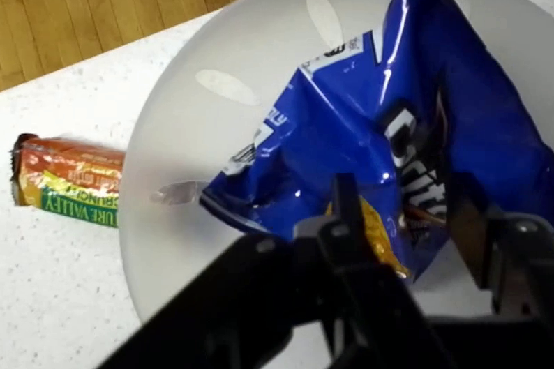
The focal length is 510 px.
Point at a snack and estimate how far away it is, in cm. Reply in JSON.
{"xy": [65, 171], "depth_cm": 28.6}
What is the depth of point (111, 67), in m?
0.304
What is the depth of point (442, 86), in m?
0.149
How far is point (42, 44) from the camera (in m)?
1.309
